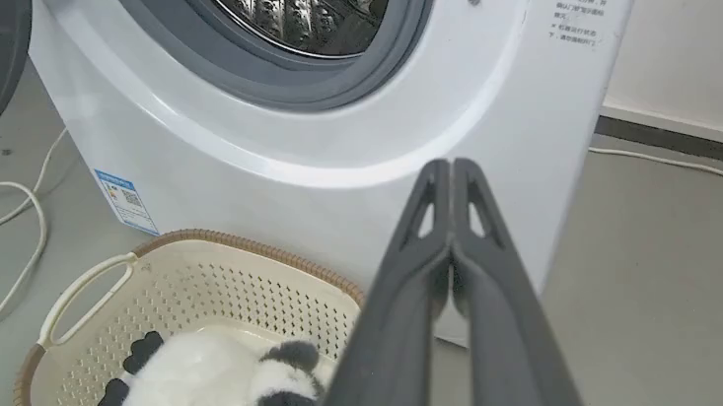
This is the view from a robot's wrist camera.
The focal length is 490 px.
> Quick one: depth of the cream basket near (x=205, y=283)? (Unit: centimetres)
64.7 centimetres.
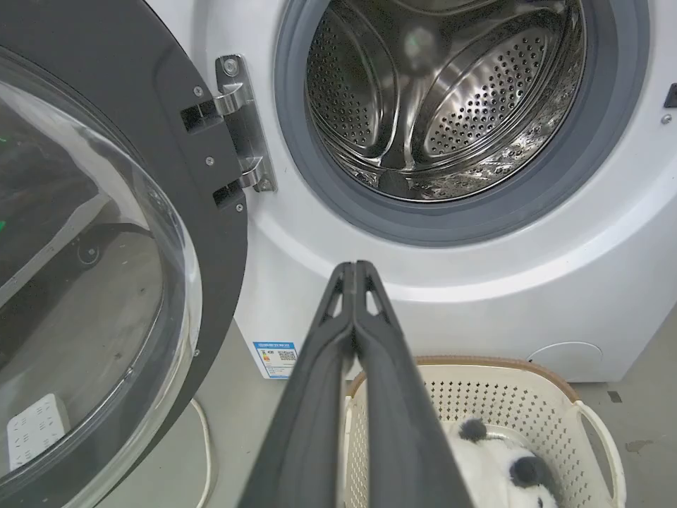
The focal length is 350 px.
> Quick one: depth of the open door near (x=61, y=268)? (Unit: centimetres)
25.7 centimetres.
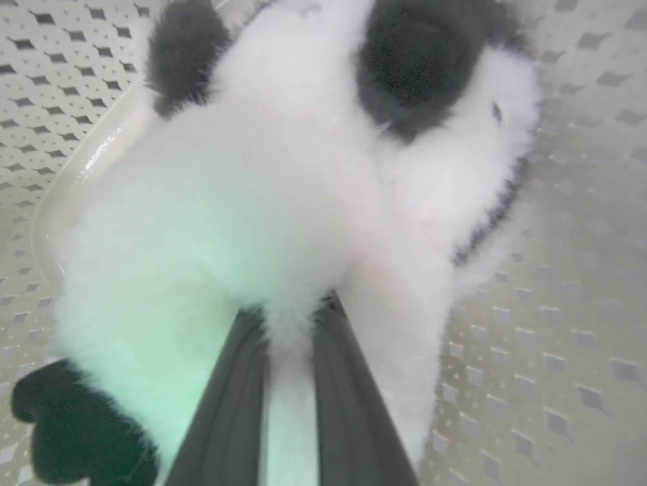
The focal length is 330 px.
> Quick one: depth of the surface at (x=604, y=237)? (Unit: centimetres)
12.0 centimetres.
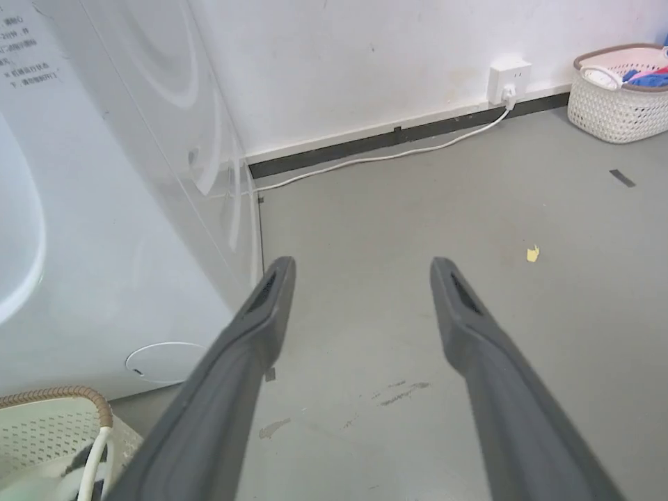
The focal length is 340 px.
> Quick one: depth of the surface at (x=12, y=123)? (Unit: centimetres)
23.2 centimetres.
